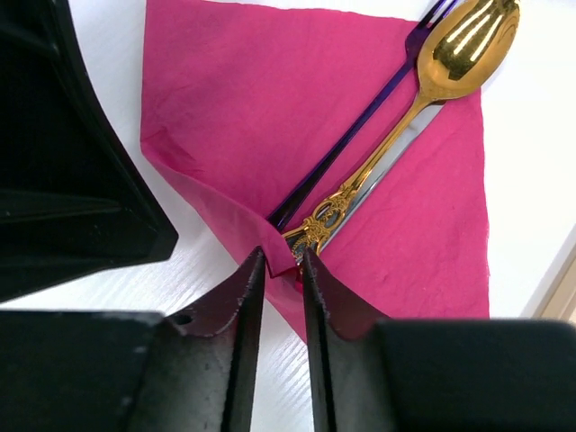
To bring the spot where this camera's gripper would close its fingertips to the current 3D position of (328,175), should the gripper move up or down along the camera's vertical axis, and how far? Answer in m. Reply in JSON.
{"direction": "up", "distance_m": 0.040}

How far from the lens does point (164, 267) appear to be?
0.18m

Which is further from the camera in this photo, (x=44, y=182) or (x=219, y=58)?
(x=219, y=58)

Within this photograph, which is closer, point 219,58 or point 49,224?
point 49,224

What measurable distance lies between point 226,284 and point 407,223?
13.3 cm

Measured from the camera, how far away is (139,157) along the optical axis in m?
0.19

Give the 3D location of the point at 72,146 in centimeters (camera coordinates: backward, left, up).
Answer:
(-8.8, 5.5, 1.7)

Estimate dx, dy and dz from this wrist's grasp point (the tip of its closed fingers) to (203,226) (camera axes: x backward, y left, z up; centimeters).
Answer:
(-4.0, 4.3, 1.2)

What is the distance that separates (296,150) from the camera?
199 millimetres

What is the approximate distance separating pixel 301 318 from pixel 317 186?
72 millimetres

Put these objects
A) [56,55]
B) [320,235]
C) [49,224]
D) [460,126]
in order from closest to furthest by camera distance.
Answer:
[56,55]
[49,224]
[320,235]
[460,126]

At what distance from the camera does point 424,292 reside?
0.656 ft

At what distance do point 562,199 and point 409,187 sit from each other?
101 millimetres

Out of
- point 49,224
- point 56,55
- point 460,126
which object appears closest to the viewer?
point 56,55

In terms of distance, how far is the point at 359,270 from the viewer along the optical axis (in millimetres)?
197

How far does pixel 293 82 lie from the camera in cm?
20.2

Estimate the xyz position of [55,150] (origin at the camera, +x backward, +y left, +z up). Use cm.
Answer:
(-8.5, 5.7, 1.6)

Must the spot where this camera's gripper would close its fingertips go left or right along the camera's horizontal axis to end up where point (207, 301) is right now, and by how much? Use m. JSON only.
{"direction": "left", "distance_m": 0.018}

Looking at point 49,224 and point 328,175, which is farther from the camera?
point 328,175

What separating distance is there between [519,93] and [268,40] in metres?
0.16

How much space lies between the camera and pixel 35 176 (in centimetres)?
8.6

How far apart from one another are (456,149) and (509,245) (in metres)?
0.07

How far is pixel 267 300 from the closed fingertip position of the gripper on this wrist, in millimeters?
49

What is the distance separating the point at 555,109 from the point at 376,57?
12.1 cm

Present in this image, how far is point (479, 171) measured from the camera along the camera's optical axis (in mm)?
211

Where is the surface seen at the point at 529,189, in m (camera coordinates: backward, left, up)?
(-0.215, -0.148, 0.016)

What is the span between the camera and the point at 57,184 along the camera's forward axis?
0.09m
